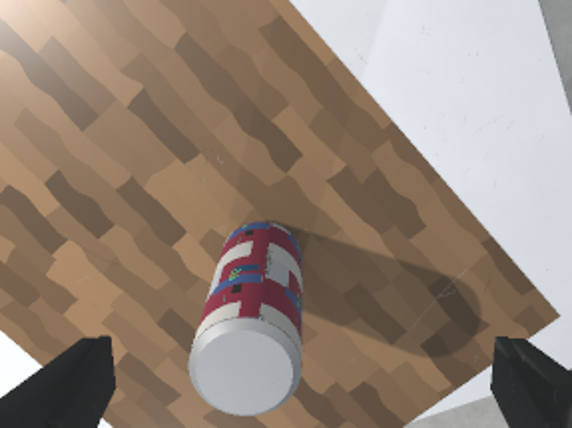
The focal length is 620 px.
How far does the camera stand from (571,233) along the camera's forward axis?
404mm

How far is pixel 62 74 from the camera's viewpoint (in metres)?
0.377

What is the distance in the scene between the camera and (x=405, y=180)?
0.394m

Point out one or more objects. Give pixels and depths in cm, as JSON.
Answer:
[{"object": "can", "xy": [252, 323], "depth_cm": 28.2}]

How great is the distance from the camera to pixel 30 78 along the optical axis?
37.8 centimetres

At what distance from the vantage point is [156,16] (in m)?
0.363

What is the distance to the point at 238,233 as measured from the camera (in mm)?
391

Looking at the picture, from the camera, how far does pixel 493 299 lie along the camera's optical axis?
1.383 feet

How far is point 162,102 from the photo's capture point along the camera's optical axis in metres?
0.381

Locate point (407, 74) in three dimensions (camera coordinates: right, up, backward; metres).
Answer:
(0.074, 0.085, -0.372)
